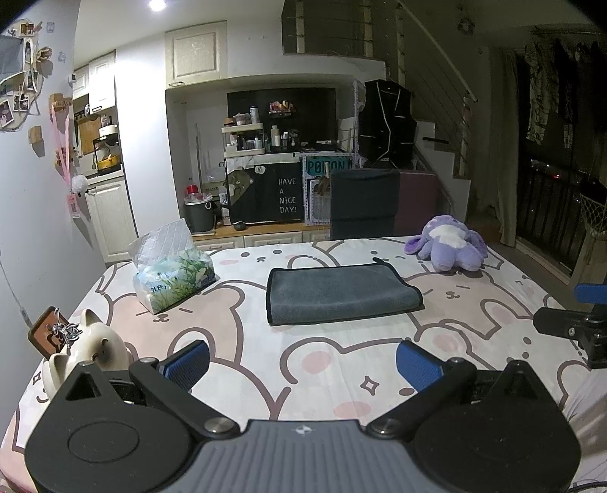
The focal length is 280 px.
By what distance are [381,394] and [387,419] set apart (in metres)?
0.340

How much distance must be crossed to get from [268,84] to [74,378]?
8.324 ft

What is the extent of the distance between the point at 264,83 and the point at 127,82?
1.130 m

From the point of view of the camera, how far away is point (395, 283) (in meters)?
0.592

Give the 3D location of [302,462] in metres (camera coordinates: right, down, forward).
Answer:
(0.000, 0.037, 0.049)

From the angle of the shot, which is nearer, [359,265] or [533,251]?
[359,265]

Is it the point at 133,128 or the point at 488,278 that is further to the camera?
the point at 133,128

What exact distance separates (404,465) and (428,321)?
1.646ft

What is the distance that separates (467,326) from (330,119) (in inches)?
92.21

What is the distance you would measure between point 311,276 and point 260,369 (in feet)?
0.892

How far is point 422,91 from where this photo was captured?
71.90 inches

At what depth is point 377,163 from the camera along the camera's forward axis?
2052mm

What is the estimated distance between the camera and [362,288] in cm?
58.1

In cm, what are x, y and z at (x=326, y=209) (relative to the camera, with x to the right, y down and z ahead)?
(19.5, -55.2, 226.1)

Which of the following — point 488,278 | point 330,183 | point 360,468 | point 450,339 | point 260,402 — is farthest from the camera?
point 330,183

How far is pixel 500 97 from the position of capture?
2.038m

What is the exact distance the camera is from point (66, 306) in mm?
787

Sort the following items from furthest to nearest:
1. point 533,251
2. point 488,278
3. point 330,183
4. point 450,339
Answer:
point 533,251 → point 330,183 → point 488,278 → point 450,339

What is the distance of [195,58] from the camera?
1485 mm

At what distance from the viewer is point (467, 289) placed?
0.574 m

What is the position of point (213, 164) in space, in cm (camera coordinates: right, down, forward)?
(-81.6, -104.0, 237.6)

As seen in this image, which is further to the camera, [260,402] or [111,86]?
[111,86]

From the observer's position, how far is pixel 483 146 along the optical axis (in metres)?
2.394
